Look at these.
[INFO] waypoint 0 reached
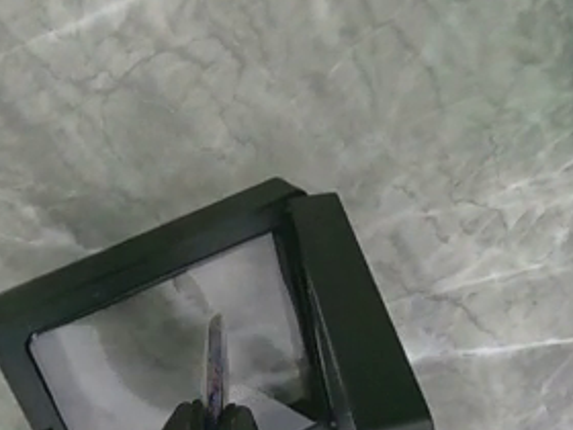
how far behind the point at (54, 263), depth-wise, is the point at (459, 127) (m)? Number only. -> 0.034
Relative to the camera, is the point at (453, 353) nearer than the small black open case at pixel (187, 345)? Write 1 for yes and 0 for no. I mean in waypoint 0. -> 0
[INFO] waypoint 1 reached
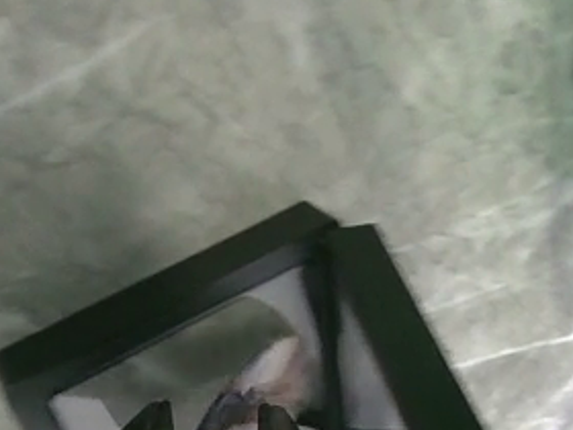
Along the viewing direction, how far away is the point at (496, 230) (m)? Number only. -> 0.203
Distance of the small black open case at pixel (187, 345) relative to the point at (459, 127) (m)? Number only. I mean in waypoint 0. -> 0.080
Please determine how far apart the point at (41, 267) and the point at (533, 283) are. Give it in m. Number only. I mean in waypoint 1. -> 0.143
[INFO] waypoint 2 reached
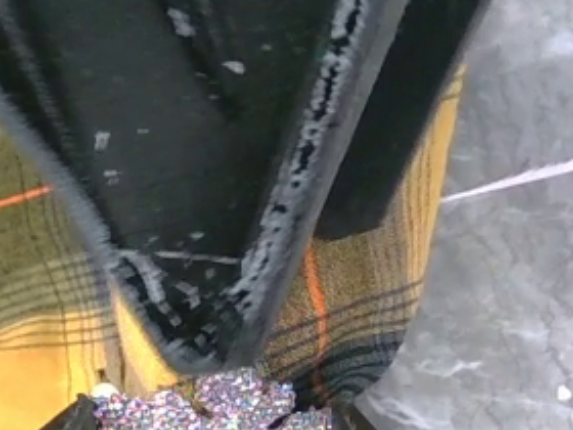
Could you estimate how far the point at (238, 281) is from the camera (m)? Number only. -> 0.090
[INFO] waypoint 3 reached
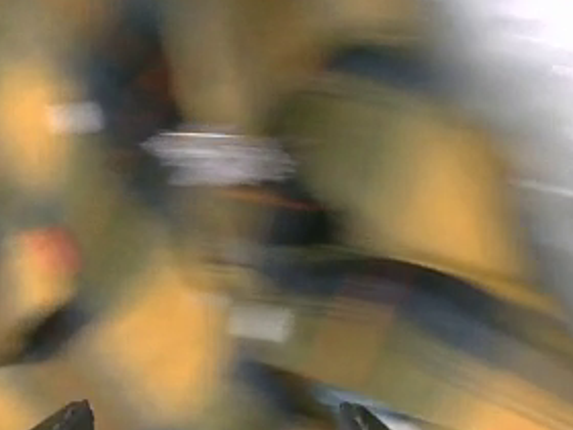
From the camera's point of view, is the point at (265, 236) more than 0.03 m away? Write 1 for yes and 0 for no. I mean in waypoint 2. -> 1
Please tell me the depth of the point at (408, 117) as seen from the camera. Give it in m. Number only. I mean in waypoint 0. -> 0.184
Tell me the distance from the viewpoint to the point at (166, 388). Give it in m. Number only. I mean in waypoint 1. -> 0.158
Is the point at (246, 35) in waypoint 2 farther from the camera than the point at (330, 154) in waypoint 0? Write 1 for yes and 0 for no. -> 0
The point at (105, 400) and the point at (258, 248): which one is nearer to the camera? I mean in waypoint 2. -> point at (258, 248)
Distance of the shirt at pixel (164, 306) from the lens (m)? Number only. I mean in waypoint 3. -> 0.302
